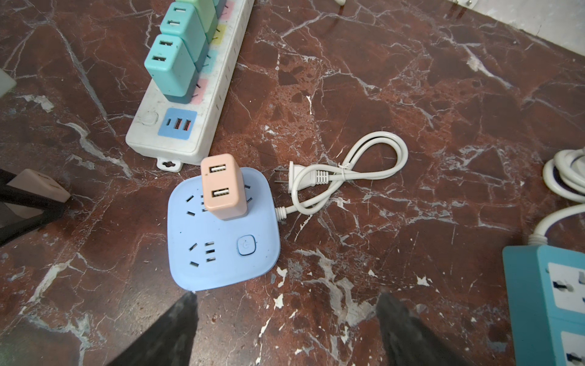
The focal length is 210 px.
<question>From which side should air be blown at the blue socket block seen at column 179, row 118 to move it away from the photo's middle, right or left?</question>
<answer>right</answer>
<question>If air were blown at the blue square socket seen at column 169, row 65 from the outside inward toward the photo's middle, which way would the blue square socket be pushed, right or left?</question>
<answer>right</answer>
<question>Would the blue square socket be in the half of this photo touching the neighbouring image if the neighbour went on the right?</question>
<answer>no</answer>
